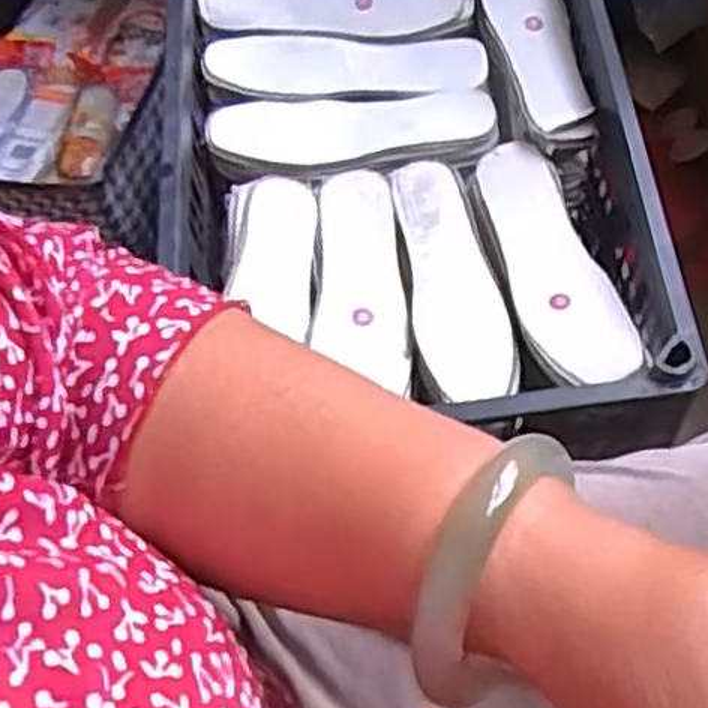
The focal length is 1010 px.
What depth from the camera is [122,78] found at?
1087 mm

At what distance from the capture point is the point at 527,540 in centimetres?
25.2

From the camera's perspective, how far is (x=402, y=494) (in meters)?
0.267

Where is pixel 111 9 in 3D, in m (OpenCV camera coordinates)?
(-0.271, -0.391, 1.150)

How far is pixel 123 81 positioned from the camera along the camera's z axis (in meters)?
1.077

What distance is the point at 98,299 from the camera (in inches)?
13.07

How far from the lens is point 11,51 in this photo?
113.1 cm

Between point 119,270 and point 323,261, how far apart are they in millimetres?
436

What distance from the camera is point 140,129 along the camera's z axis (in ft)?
2.922

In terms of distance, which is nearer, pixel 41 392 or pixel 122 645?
pixel 122 645

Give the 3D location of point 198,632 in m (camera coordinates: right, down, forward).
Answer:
(-0.040, 0.073, 0.280)

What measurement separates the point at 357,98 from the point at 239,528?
0.597 metres

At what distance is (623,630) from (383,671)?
180mm

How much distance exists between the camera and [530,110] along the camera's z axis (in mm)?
791

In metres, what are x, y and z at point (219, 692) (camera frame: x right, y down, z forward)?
(-0.034, 0.086, 0.271)

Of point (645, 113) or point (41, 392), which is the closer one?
point (41, 392)

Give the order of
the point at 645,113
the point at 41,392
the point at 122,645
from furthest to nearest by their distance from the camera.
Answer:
the point at 645,113 → the point at 41,392 → the point at 122,645

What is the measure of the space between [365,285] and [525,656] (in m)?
0.541

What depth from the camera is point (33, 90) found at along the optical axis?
42.77 inches

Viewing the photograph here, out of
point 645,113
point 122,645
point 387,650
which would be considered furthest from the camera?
point 645,113

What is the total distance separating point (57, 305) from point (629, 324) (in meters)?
0.476

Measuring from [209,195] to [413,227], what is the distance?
168 millimetres
